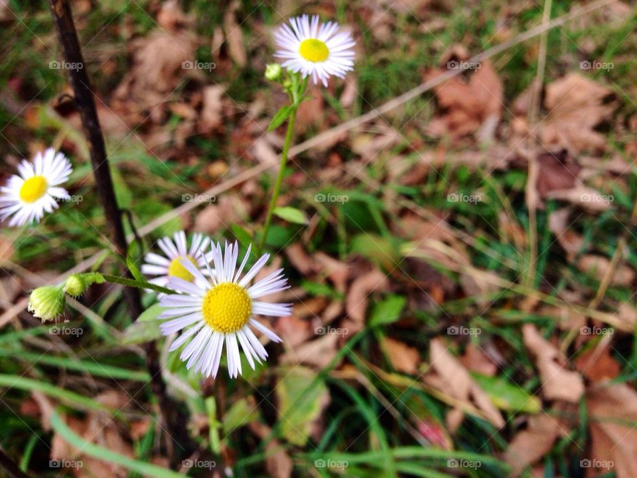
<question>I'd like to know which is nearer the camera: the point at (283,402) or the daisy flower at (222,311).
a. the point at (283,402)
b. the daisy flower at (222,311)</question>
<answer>b</answer>
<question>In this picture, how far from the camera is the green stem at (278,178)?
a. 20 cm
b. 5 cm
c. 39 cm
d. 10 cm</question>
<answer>d</answer>
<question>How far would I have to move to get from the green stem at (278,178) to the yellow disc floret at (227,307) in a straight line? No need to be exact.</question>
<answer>2 cm</answer>
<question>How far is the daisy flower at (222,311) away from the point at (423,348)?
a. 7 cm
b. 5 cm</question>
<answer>a</answer>
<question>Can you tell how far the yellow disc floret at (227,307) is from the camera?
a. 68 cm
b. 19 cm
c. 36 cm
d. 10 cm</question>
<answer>d</answer>
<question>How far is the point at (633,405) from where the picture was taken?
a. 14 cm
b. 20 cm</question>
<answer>a</answer>
